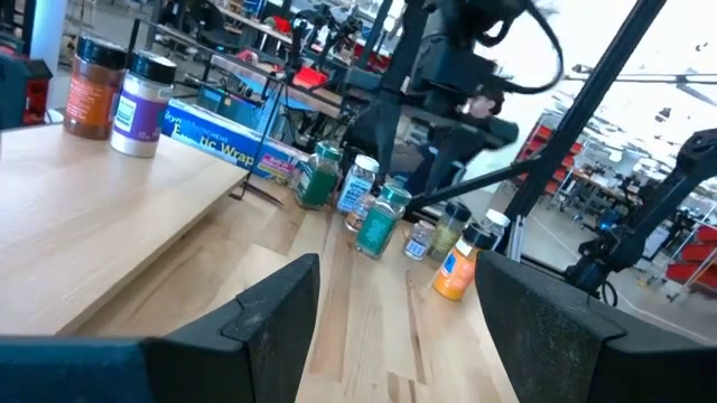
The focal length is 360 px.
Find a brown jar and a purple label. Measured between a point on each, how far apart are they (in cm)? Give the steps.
Brown jar: at (101, 56), depth ≈ 37.2 cm
Purple label: at (140, 112), depth ≈ 39.2 cm
Offset across the image ≈ 6.0 cm
Depth offset = 39.2 - 37.2 = 2.0 cm
Straight-line distance = √(offset across the image² + depth offset²) = √(6.0² + 2.0²) = 6.3 cm
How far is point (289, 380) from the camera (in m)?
0.08
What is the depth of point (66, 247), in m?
0.25
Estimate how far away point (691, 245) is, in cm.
386.5
